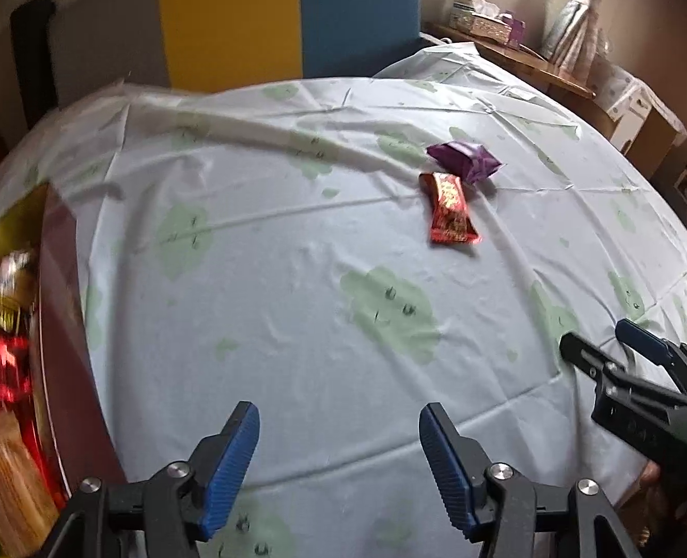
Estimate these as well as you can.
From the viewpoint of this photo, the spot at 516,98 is 508 mm away.
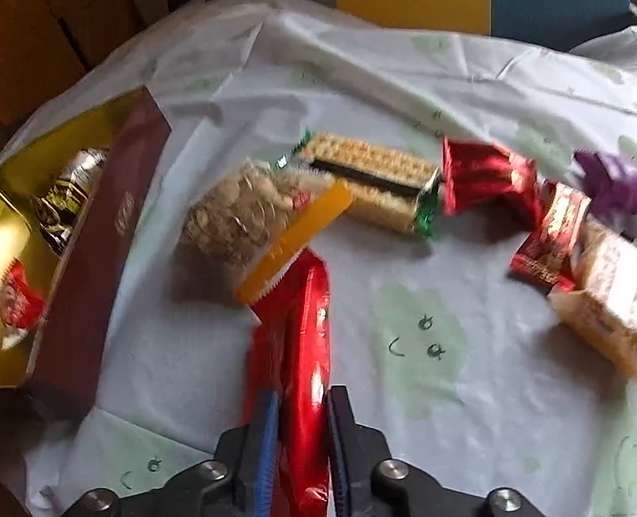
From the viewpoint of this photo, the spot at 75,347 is 165 mm away.
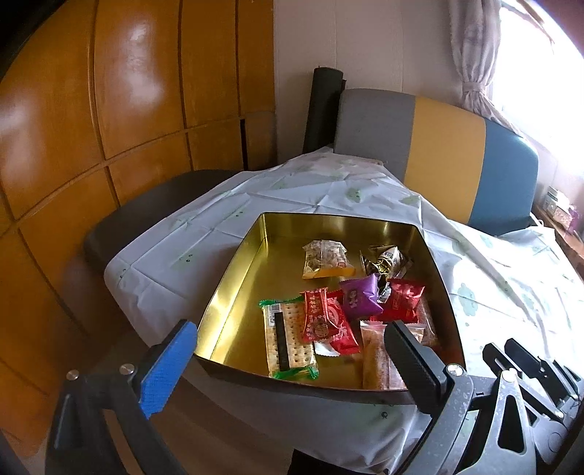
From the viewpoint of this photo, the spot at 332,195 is 541 mm away.
